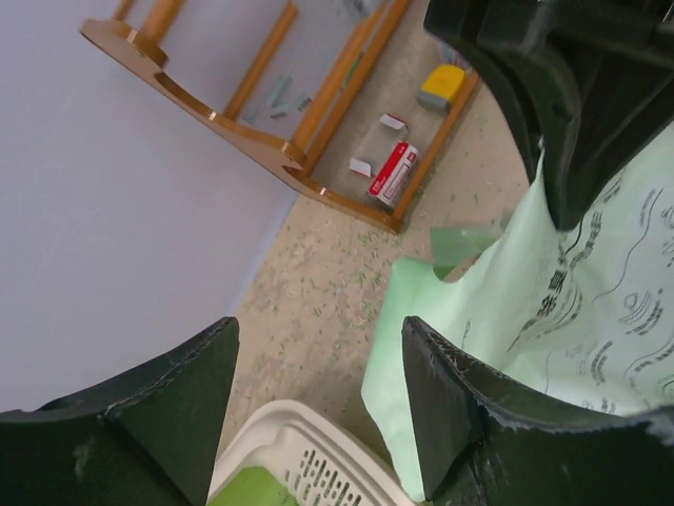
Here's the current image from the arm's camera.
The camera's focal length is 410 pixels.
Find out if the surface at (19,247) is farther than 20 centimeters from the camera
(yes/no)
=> Yes.
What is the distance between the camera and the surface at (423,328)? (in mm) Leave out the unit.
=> 129
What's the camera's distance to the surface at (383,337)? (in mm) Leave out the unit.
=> 262
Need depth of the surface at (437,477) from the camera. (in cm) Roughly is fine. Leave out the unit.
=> 10
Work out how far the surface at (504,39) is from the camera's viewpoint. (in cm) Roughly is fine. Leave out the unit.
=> 12
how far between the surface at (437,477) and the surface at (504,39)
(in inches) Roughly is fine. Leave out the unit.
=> 5
